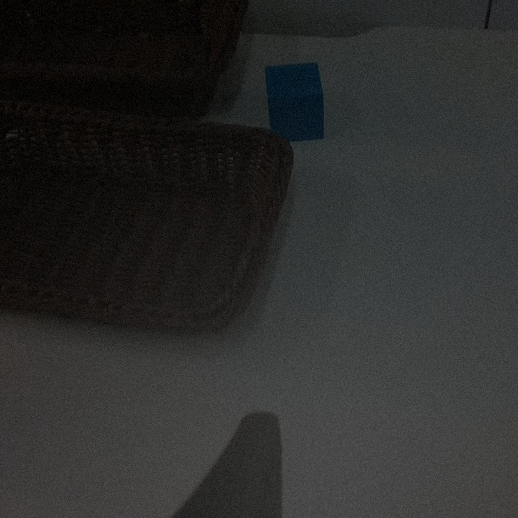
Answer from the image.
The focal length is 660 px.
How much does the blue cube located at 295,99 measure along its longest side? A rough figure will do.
7 centimetres
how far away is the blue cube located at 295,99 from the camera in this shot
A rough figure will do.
57 centimetres
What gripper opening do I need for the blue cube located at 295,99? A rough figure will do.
5 centimetres
